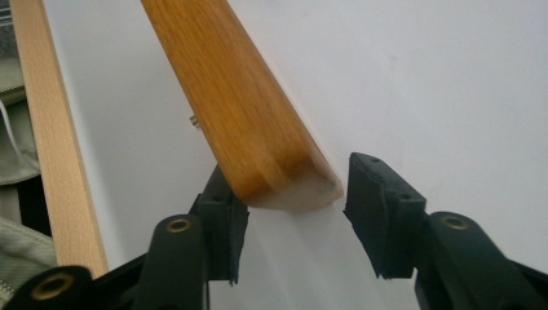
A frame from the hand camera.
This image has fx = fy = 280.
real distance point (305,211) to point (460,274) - 12.0 centimeters
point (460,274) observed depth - 5.3 centimeters
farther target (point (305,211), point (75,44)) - point (75,44)
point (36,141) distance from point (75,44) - 7.3 centimeters
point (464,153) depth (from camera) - 20.2 centimeters
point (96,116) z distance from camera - 17.9 centimeters
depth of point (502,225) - 18.5 centimeters
